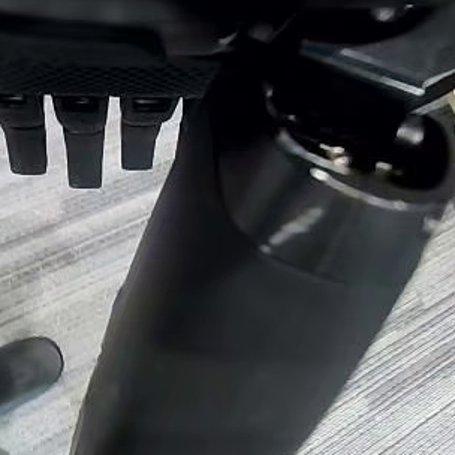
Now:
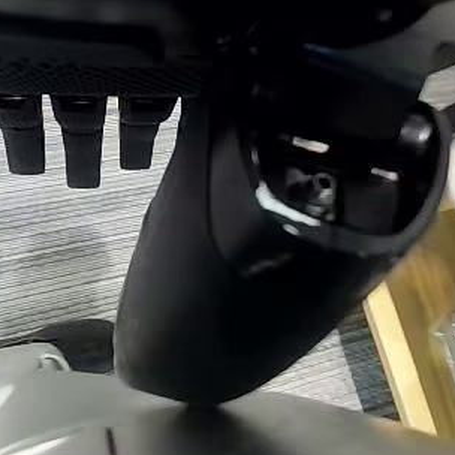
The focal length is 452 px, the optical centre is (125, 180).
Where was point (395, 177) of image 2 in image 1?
on the gripper
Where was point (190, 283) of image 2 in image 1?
on the gripper
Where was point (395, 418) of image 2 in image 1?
out of view
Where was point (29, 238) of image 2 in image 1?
hidden
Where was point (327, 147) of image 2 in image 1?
moved
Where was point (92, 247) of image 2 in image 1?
hidden
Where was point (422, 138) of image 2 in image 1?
on the gripper
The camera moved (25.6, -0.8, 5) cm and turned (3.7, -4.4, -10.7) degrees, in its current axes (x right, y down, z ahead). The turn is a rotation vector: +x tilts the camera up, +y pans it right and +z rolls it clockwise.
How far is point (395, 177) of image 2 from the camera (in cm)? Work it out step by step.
Match in image 1: it moves with the camera, so can't triangulate
Depth ~ 6.0 cm
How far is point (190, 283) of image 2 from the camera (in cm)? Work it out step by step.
Match in image 1: it moves with the camera, so can't triangulate
Depth ~ 6.6 cm
